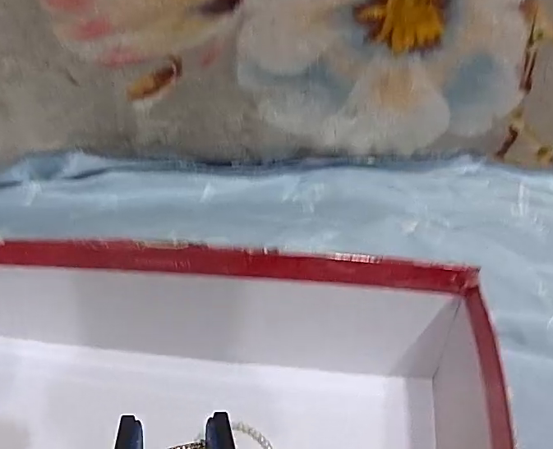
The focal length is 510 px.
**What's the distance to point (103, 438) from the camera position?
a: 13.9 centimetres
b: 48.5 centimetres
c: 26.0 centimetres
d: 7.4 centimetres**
c

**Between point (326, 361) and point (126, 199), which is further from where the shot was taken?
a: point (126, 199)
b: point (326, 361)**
a

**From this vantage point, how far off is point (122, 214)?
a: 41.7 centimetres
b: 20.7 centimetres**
a

